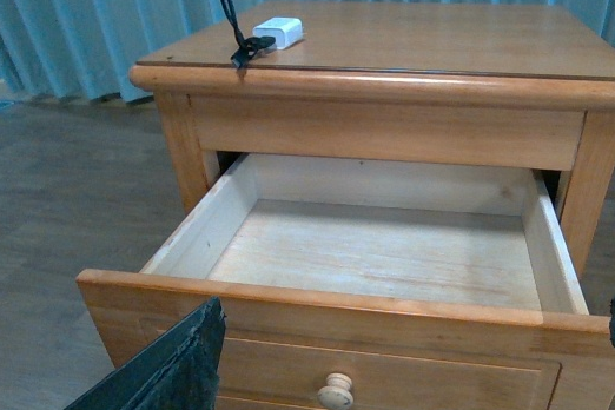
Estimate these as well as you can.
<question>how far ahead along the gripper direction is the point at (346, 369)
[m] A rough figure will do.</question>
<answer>0.15</answer>
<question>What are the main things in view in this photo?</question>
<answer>Wooden cabinet, drawer, white block, black cord, curtain, floor</answer>
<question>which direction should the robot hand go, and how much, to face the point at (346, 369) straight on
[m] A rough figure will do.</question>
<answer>0.03 to the left, 0.20 down</answer>
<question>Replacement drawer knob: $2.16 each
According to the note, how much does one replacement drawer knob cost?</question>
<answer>$2.16</answer>
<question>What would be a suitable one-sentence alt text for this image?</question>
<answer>A wooden piece of furniture with an empty drawer pulled open, in front of a blue curtain.</answer>
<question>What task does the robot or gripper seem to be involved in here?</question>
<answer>It seems to be opening or closing a drawer, or getting ready to use it.</answer>
